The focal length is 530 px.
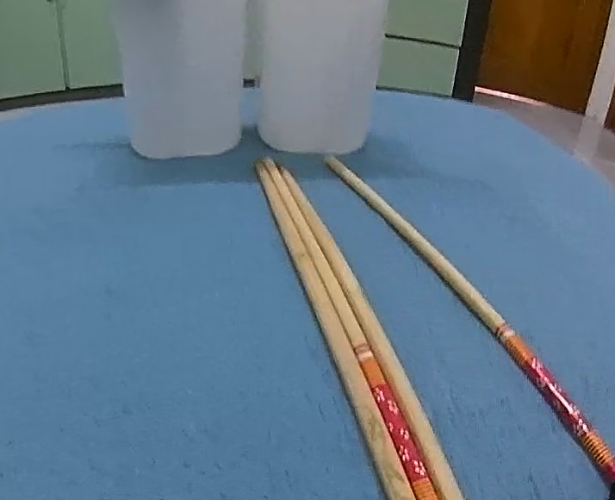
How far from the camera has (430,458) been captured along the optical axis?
5.43 inches

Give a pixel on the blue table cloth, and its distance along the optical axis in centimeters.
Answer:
(80, 365), 16.0 centimeters

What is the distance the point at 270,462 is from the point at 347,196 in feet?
0.53

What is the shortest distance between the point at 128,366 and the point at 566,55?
115.58 inches

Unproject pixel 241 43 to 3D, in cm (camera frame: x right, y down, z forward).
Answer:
(-3.1, -11.2, 26.6)

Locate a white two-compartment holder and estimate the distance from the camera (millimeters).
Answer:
[190, 51], 257 millimeters

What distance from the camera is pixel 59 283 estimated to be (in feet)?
0.64

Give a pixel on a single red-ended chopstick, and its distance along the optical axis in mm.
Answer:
(548, 381), 172 mm

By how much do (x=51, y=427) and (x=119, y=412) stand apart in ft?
0.07

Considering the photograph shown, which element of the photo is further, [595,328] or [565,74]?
[565,74]

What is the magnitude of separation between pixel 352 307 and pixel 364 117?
0.16 m

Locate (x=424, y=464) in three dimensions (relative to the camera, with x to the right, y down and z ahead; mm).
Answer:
(34, 59, 138)

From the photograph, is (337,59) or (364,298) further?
(337,59)

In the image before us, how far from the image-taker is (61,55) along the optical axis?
1875 mm

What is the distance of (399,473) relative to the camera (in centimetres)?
13.2

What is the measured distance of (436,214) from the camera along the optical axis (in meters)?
0.27

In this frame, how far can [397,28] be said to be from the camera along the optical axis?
1920mm

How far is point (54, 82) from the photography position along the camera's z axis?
1.94 m

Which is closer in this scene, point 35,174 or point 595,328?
point 595,328

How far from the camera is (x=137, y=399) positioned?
15.1 centimetres
